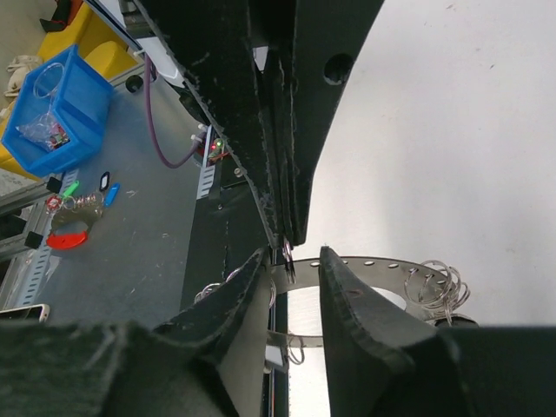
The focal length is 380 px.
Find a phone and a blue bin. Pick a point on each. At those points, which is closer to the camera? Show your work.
Phone: pixel (35, 312), depth ≈ 60.4 cm
Blue bin: pixel (83, 95), depth ≈ 76.6 cm
Depths: 60.4 < 76.6
Closer: phone
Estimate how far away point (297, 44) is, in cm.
8.6
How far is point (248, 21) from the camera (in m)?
0.08
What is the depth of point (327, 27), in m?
0.08
